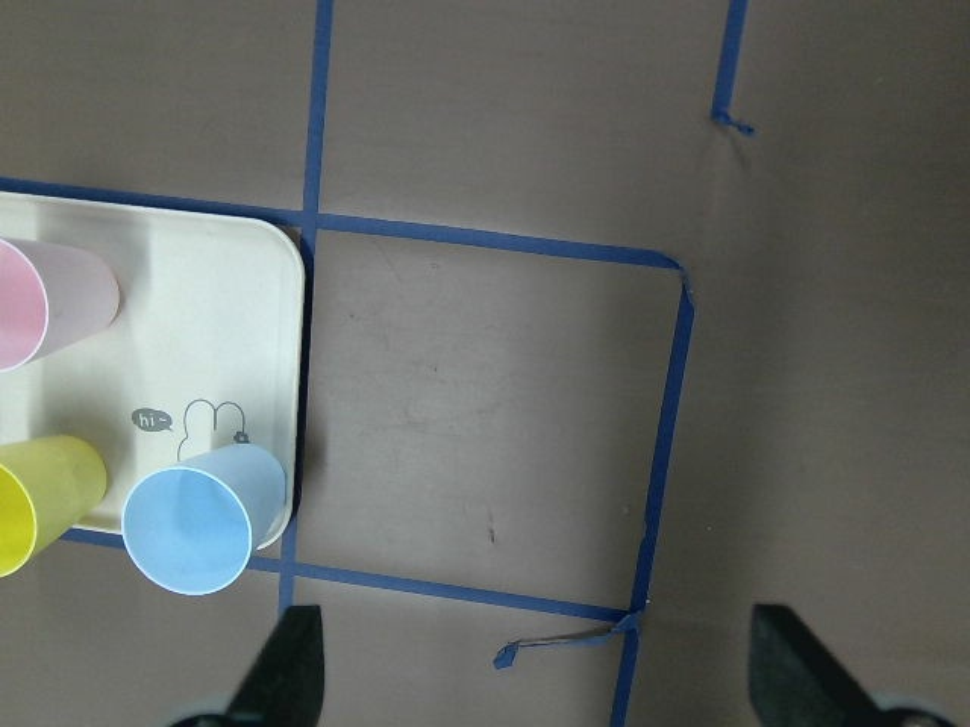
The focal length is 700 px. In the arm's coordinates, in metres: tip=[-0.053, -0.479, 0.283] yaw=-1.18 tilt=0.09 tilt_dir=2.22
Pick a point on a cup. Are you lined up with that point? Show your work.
Cup: pixel (200, 514)
Where the gripper would land: (549, 394)
Offset right in the image ≈ -0.227 m
Offset up in the image ≈ -0.074 m
Image right, in the arm's axes = (cos(yaw), sin(yaw)) = (cos(-1.18), sin(-1.18)) = (0.381, -0.925)
Image up, in the arm's axes = (-sin(yaw), cos(yaw)) = (0.925, 0.381)
Move = offset right × image right + offset up × image up = -0.227 × (0.381, -0.925) + (-0.074) × (0.925, 0.381) = (-0.155, 0.182) m
New position = tip + move = (-0.053, -0.479) + (-0.155, 0.182) = (-0.208, -0.297) m
Distance to move = √((-0.155)² + 0.182²) = 0.239 m
Lined up (within 0.02 m)? 0.239 ≥ 0.02, so no
